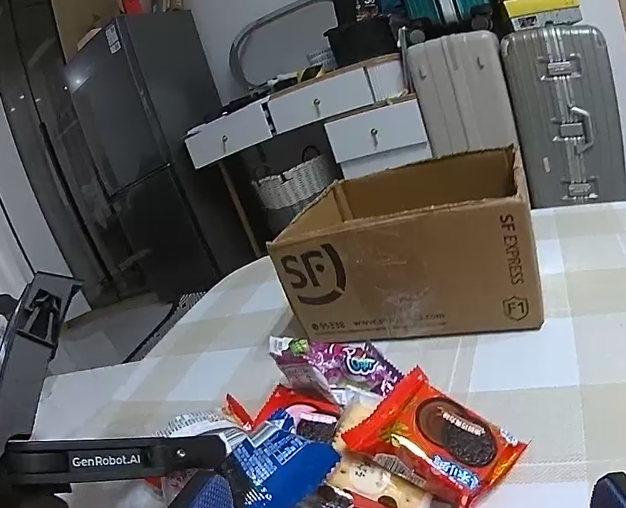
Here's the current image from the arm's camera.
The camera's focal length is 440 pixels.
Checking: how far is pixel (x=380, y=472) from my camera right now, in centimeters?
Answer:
Depth: 22.0 centimeters.
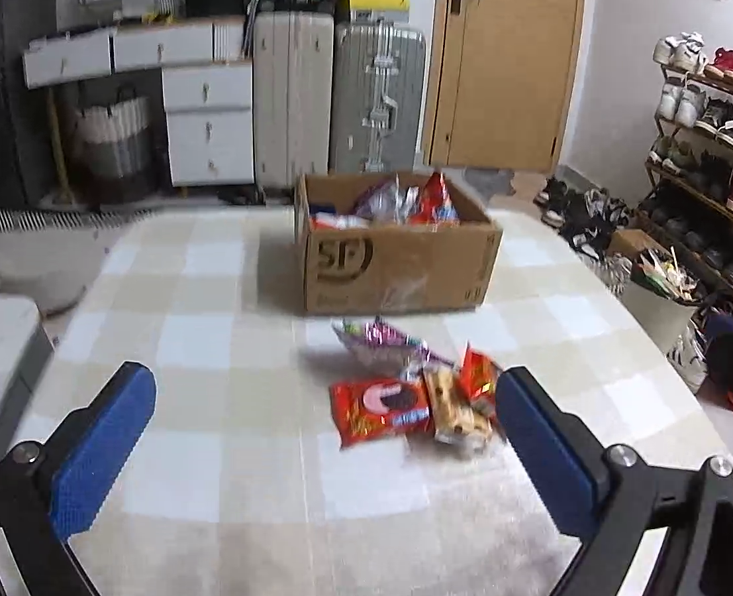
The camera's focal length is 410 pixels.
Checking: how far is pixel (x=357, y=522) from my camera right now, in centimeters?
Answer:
Depth: 29.7 centimeters.
